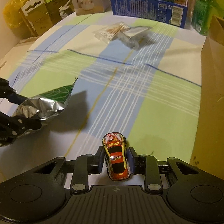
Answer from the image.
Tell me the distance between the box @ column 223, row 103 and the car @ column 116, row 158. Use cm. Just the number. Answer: 13.8
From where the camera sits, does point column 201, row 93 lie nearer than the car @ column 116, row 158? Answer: No.
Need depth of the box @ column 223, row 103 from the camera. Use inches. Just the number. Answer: 4.2
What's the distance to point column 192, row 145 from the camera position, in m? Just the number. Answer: 0.171
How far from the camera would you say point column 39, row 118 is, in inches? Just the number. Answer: 6.9
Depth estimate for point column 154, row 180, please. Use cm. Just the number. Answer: 6.0
